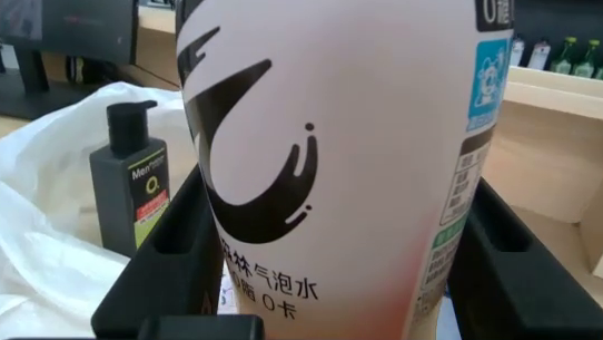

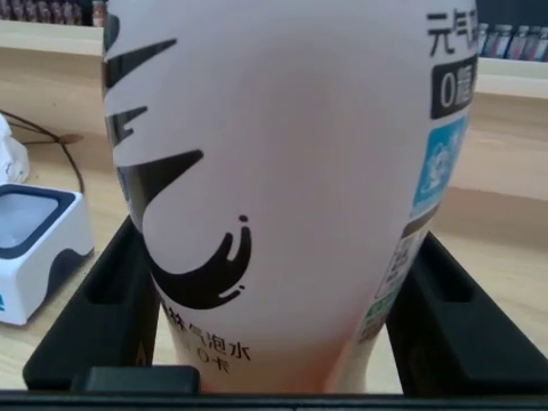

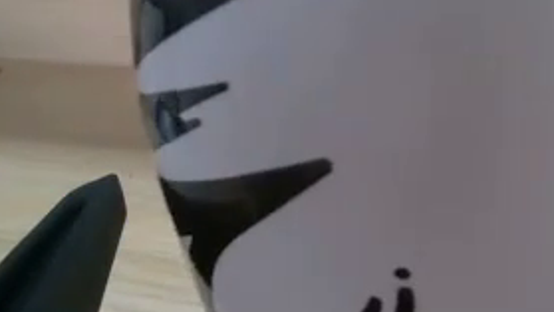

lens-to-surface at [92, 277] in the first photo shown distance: 0.273 m
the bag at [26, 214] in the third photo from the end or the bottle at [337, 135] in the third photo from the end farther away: the bag
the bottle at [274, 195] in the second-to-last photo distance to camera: 0.059 m
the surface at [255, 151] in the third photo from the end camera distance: 0.063 m
